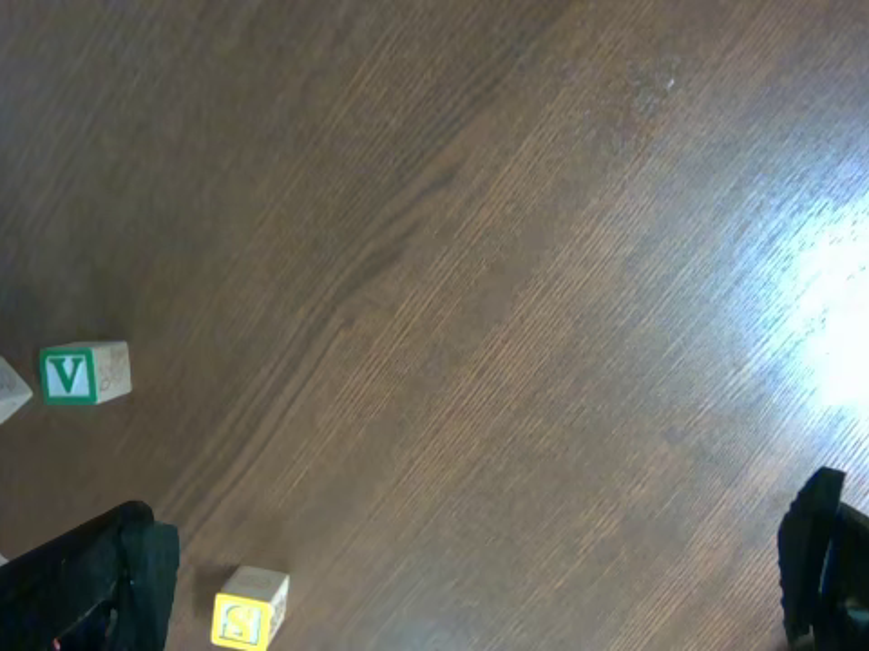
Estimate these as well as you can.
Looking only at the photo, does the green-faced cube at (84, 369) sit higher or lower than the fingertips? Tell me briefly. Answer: The green-faced cube at (84, 369) is higher in the photo.
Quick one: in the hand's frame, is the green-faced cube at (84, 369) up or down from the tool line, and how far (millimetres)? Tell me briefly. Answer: Shift 77 millimetres down.
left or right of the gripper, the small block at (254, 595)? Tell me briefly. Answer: Left!
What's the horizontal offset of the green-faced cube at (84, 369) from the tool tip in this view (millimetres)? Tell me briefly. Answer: Looks like 190 millimetres to the left.
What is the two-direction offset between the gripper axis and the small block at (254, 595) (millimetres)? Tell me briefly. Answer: Shift 105 millimetres to the left and 193 millimetres down.
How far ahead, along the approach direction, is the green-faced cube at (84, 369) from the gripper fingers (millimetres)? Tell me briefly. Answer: 193 millimetres ahead.
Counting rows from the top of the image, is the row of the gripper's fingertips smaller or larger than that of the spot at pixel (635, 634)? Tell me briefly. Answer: The row number is smaller for the gripper's fingertips.
